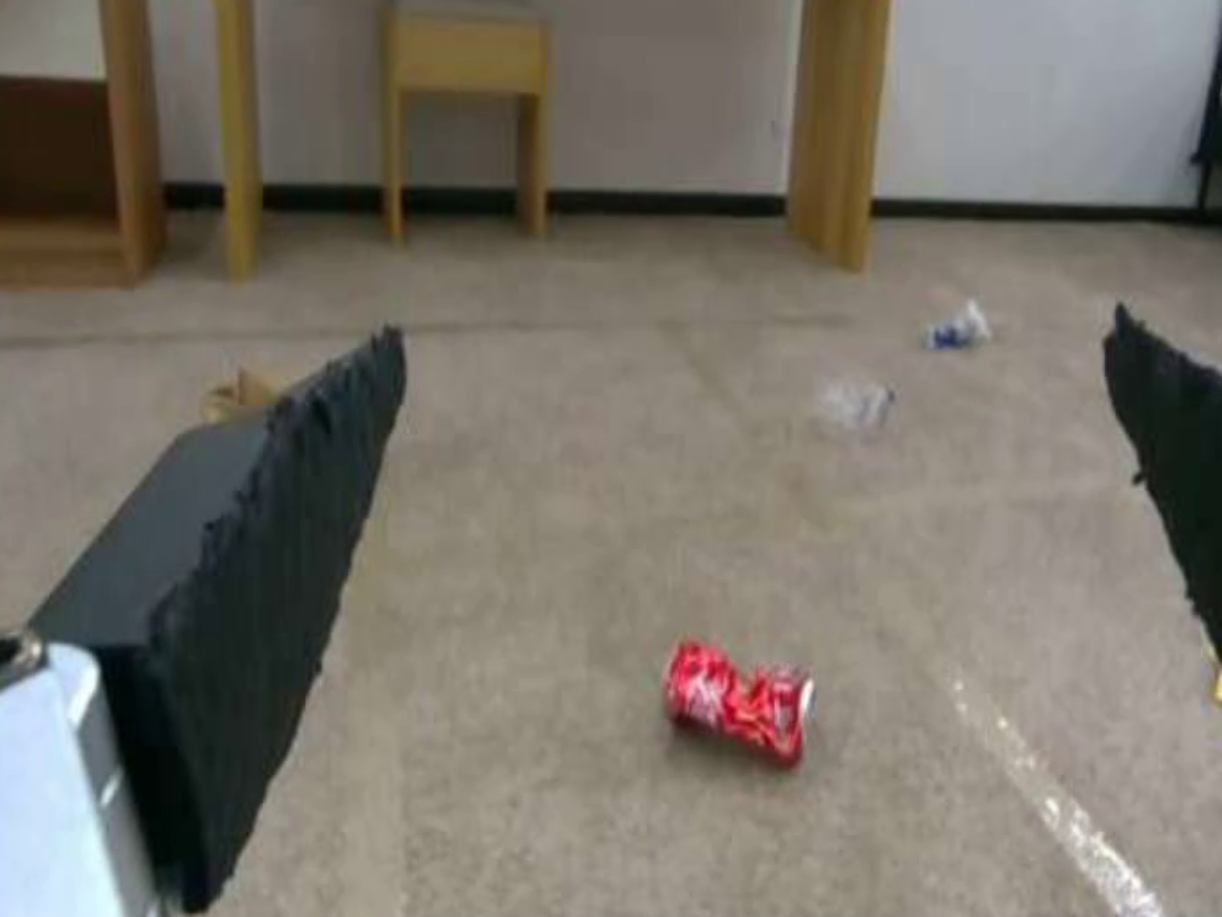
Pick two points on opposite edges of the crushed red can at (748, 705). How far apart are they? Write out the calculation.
Real size ≈ 12.6 cm
Opposite edges: (663, 681), (806, 722)
Size in the image = √((806 - 663)² + (722 - 681)²) = 149 px
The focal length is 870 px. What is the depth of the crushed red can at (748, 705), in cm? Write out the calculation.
Depth = focal length · real size / size in the image = 870 · 12.6 / 149 = 73.6 cm
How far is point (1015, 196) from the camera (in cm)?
276.4
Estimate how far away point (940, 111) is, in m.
2.608
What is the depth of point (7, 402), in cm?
115.3
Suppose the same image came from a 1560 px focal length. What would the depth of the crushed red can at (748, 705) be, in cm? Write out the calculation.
Depth = focal length · real size / size in the image = 1560 · 12.6 / 149 = 131.9 cm
